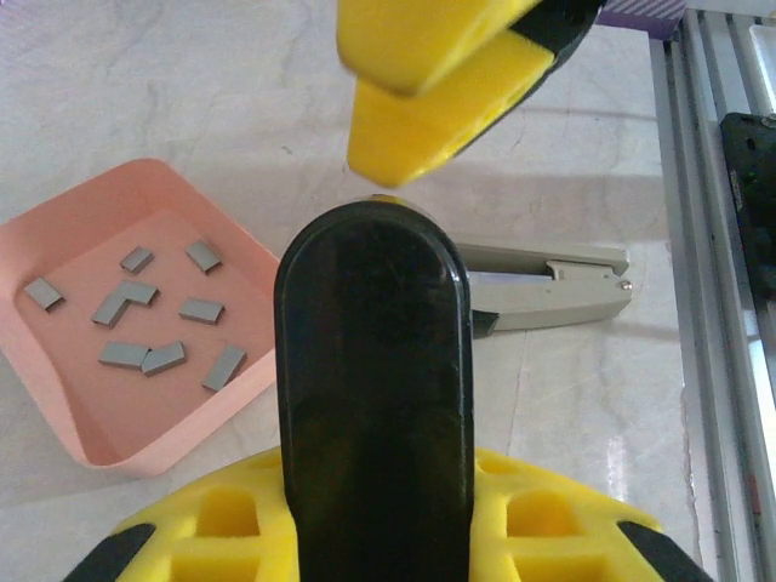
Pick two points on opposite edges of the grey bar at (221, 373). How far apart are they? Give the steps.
Physical size ~ 2.7 cm
Edges: (211, 388), (240, 348)
Size in the image = sqrt((240 - 211)**2 + (388 - 348)**2) = 49 px
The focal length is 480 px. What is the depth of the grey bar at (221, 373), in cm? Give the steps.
Depth = focal length * physical size / size in the image = 480 * 2.7 / 49 = 26.4 cm
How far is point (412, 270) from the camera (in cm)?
6.5
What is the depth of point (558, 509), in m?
0.065
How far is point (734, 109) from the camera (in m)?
0.431
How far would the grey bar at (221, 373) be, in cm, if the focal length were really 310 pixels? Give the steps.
Depth = focal length * physical size / size in the image = 310 * 2.7 / 49 = 17.1 cm
